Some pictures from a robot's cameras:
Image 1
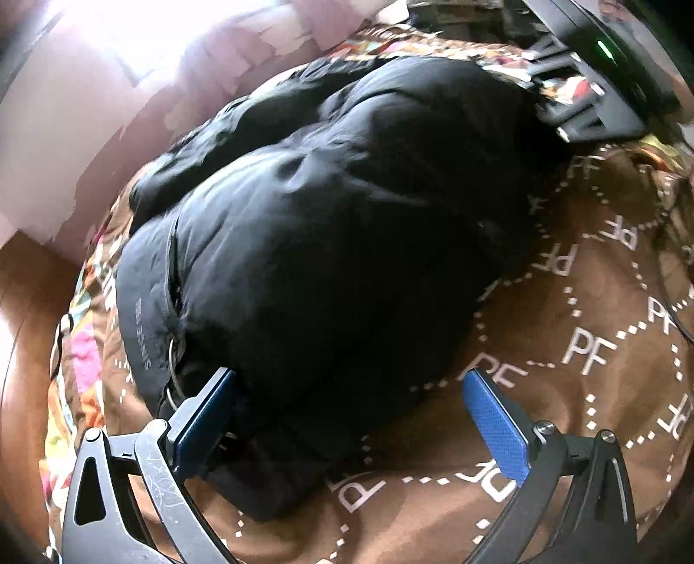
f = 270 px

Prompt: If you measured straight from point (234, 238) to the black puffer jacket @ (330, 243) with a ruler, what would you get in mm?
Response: About 50mm apart.

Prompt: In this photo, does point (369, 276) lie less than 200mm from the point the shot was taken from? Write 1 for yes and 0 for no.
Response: 1

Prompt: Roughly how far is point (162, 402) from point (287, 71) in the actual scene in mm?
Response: Looks like 732mm.

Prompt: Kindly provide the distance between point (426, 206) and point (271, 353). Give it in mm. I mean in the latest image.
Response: It's about 98mm.

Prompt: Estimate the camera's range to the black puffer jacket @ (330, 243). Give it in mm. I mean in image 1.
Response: Approximately 113mm.

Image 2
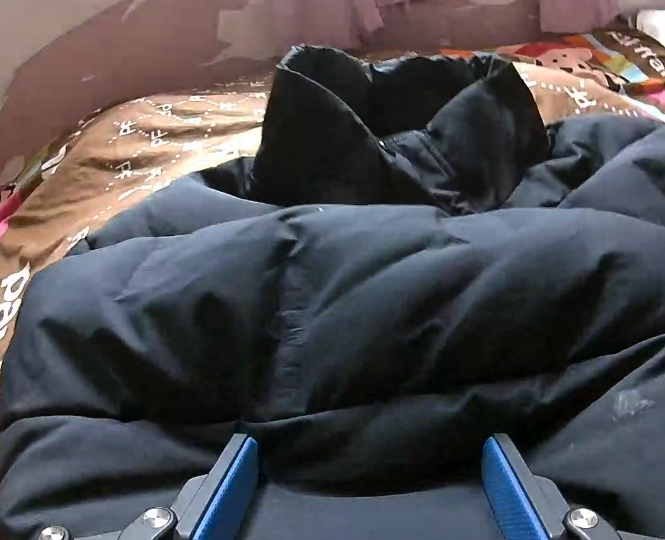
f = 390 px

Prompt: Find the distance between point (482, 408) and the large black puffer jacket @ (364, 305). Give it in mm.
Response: That's roughly 46mm.

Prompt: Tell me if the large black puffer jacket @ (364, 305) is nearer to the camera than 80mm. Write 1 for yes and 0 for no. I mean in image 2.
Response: 0

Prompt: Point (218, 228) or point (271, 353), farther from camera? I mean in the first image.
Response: Point (218, 228) is deeper.

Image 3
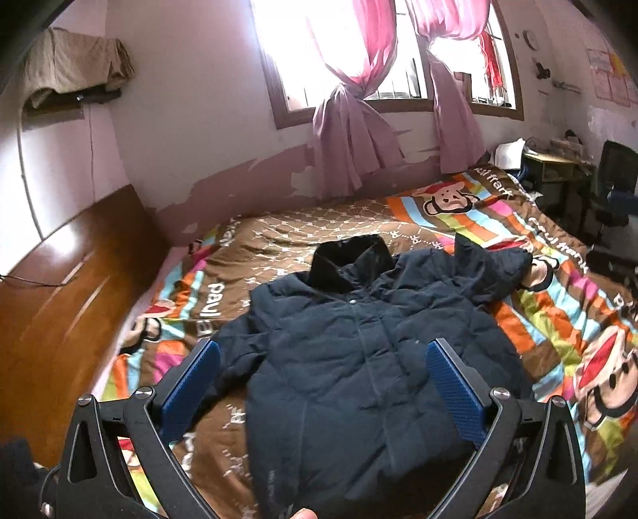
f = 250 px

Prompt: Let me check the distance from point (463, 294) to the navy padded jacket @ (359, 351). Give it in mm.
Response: approx 262mm

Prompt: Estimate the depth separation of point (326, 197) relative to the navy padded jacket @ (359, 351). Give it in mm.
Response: It's 757mm deeper.

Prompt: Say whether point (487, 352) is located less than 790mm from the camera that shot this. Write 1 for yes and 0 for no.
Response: 1

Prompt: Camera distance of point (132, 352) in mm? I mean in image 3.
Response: About 560mm.

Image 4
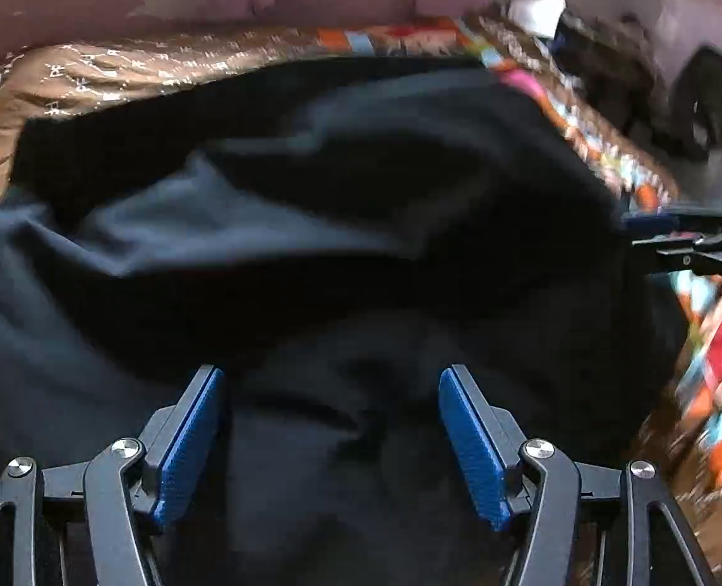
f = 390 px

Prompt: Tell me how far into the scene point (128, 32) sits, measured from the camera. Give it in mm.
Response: Around 682mm.

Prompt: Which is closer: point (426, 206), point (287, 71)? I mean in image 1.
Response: That would be point (426, 206).

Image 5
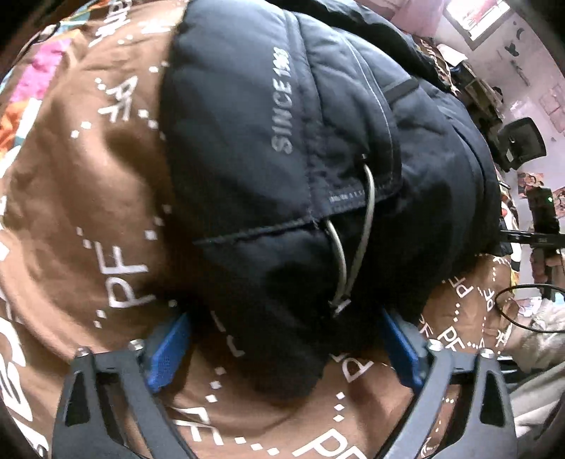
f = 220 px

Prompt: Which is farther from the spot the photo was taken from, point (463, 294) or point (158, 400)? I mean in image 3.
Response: Point (463, 294), it's more distant.

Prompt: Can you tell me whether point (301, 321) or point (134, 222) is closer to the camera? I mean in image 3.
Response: Point (301, 321), I think.

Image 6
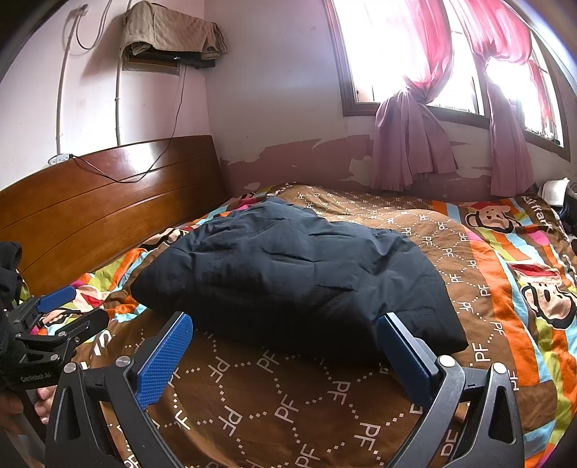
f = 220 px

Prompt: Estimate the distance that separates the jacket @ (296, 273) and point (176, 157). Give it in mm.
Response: 1090mm or so.

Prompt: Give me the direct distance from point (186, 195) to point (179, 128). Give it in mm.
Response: My estimate is 429mm.

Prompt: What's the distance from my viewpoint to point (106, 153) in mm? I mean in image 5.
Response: That's 62mm.

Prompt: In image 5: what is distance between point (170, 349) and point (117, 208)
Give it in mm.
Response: Straight line: 59mm.

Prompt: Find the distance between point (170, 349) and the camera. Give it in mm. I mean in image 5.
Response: Close to 68mm.

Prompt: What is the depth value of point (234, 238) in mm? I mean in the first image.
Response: That's 121mm.

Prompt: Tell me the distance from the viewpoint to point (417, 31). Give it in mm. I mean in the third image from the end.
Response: Depth: 941mm.

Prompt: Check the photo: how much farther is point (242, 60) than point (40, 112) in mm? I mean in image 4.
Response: Approximately 212mm.

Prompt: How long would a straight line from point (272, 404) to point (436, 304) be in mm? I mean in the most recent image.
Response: Looks like 240mm.

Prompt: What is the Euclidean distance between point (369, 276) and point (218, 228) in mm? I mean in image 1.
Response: ~88mm

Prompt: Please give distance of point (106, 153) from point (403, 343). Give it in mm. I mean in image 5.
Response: ~145mm

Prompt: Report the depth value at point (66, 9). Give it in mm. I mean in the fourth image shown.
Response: About 532mm from the camera.

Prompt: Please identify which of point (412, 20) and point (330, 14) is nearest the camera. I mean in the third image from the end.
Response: I'd say point (330, 14).

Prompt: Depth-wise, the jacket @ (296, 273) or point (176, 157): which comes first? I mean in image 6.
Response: The jacket @ (296, 273).

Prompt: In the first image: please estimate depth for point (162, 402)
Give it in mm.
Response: Close to 118mm.

